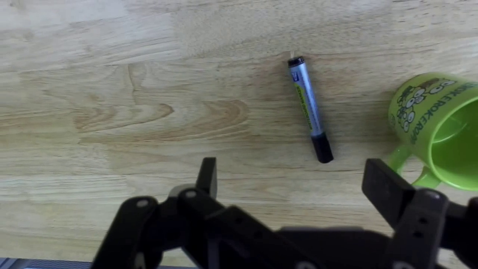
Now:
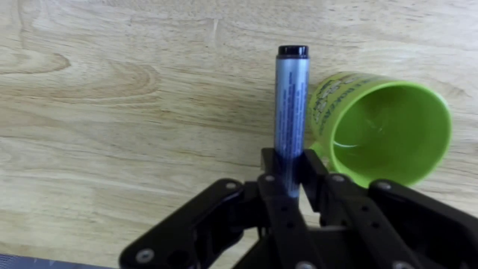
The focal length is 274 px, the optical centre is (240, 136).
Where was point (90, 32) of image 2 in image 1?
[187, 82]
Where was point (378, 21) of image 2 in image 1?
[452, 22]
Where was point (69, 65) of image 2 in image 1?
[173, 111]
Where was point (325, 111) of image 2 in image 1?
[416, 123]
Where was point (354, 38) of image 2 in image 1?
[428, 42]
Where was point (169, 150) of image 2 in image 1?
[262, 167]
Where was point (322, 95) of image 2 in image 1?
[406, 104]
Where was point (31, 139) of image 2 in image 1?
[149, 173]
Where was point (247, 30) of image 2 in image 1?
[322, 55]
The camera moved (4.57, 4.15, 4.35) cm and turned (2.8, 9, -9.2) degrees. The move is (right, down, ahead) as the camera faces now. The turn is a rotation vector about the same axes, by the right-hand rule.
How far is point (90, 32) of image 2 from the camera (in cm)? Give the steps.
Same point in image 1: (187, 82)
Lens distortion: small
Without the rotation = (187, 82) rotated by (-2.8, -9, 9.2) degrees = (150, 82)
Disparity in x = 150 − 90 = 60 px
Pixels from centre = 150 − 240 = -90 px
Depth = (focal length × move right − pixels from centre × move ahead) / disparity = (274 × 4.57 − (-90) × 4.35) / 60 = (1252.18 − (-391.5)) / 60 = 1643.68 / 60 = 27.4 cm
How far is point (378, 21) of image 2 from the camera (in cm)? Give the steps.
Same point in image 1: (452, 22)
Lens distortion: small
Without the rotation = (452, 22) rotated by (-2.8, -9, 9.2) degrees = (400, 76)
Disparity in y = 76 − 21 = 55 px
Pixels from centre = 76 − 136 = -60 px
Depth = (focal length × move down − pixels from centre × move ahead) / disparity = (274 × 4.15 − (-60) × 4.35) / 55 = (1137.1 − (-261)) / 55 = 1398.1 / 55 = 25.4 cm
